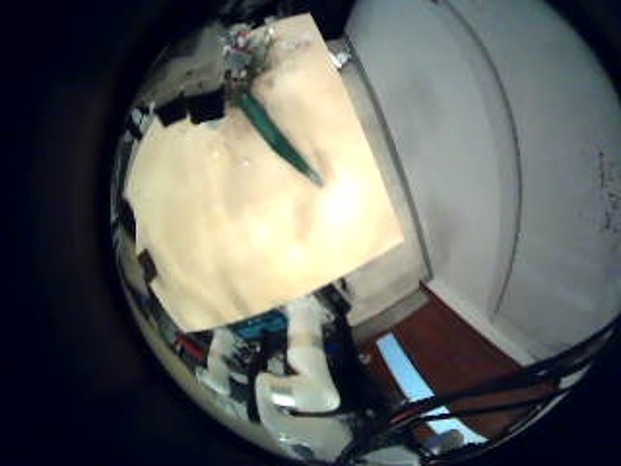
Input: What's the depth to point 445,286? Tell me briefly.
Output: Close to 1.305 m.
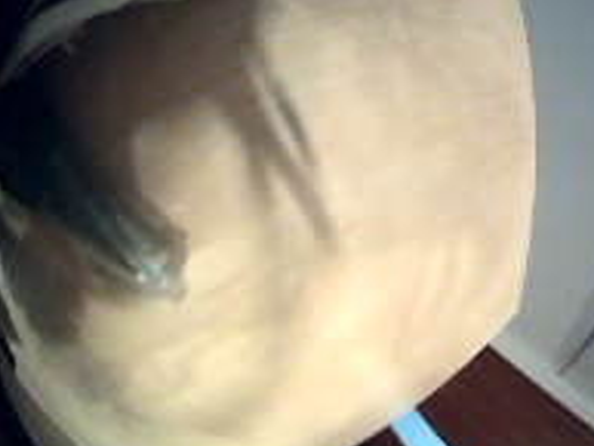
Input: What's the depth to point 380,170? Tell me briefly.
Output: Close to 0.074 m.
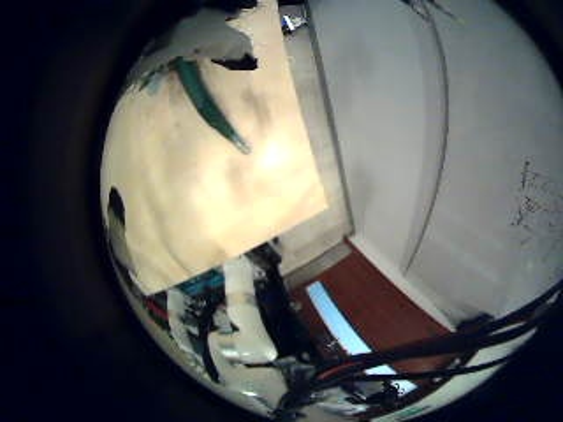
Input: What's the depth to point 245,152? Tell me briefly.
Output: Close to 0.230 m.
